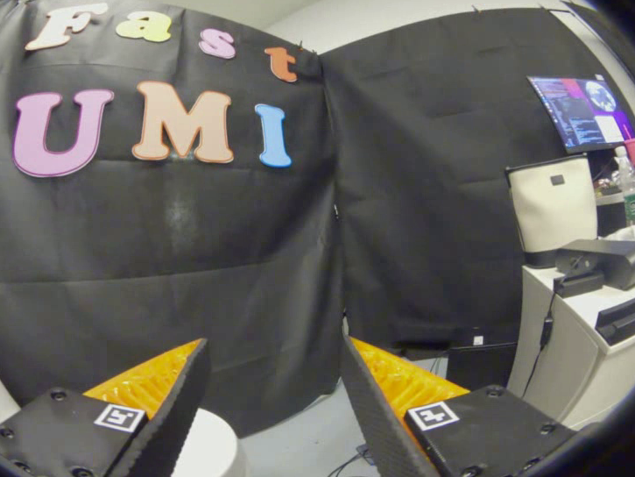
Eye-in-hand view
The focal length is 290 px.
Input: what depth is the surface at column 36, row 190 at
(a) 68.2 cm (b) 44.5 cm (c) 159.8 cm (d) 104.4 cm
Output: (b)
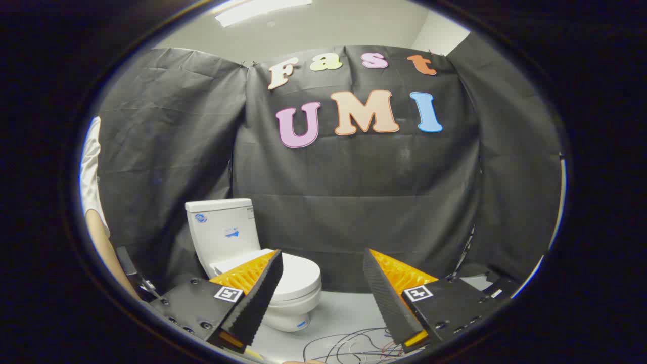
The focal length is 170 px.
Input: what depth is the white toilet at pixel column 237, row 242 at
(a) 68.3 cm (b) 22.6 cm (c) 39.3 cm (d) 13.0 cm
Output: (a)
